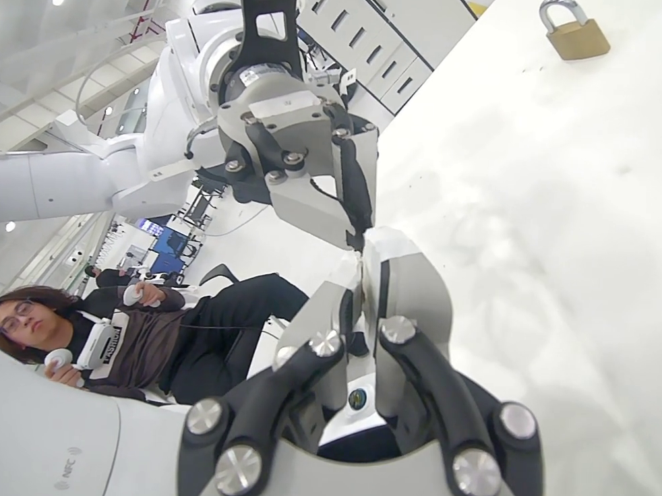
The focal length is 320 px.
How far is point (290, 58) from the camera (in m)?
0.212
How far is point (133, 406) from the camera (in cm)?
39.8
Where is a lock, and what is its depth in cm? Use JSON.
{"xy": [576, 34], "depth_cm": 25.4}
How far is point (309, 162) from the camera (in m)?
0.189
